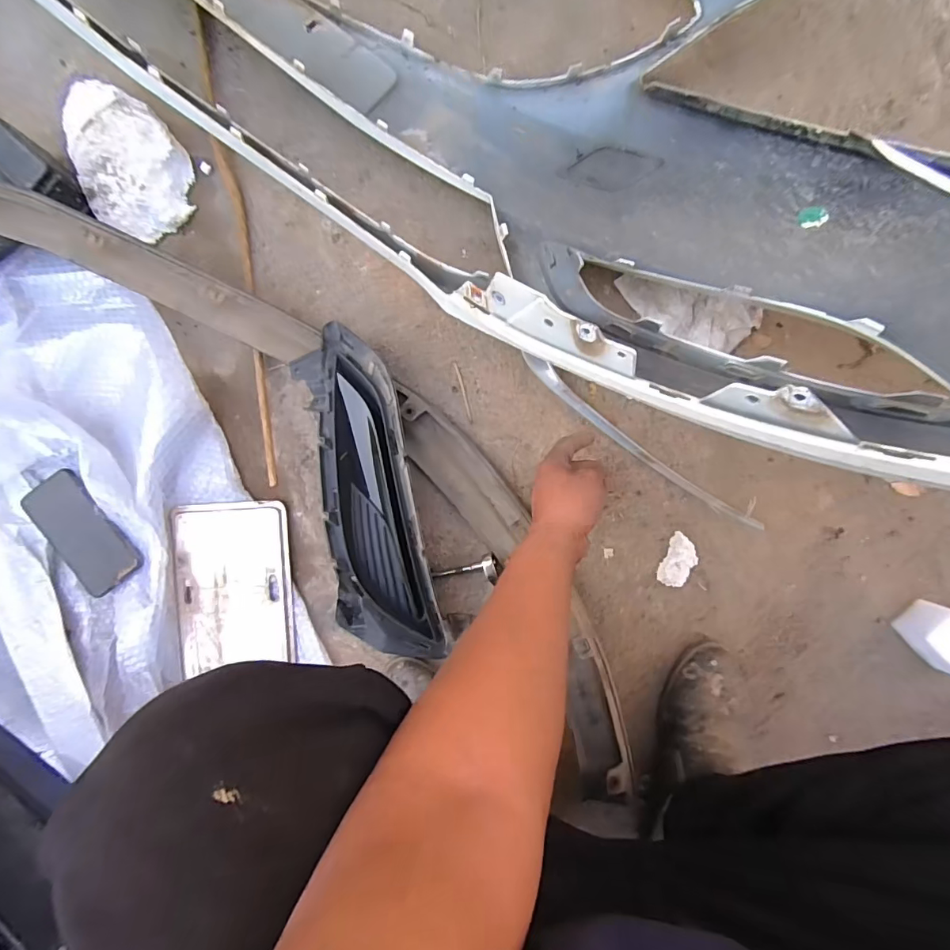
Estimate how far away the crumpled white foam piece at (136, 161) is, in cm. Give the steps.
Edge pixels: (70, 85), (182, 227)
True size ≈ 23.1 cm
Size in pixels = √((182 − 70)² + (227 − 85)²) = 181 px
Focal length ≈ 470 px
Distance from the camera = focal length × true size ÷ size in pixels = 470 × 23.1 ÷ 181 = 60.0 cm
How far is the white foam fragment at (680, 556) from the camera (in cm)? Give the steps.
Edge pixels: (687, 537), (665, 586)
True size ≈ 6.8 cm
Size in pixels = √((687 − 665)² + (586 − 537)²) = 54 px
Distance from the camera = focal length × true size ÷ size in pixels = 470 × 6.8 ÷ 54 = 59.2 cm
